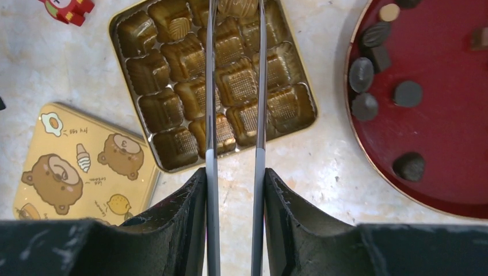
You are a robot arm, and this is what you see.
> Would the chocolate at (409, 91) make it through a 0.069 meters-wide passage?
Yes
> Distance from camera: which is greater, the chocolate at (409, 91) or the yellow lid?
The yellow lid
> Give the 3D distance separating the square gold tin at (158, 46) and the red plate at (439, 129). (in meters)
~0.33 meters
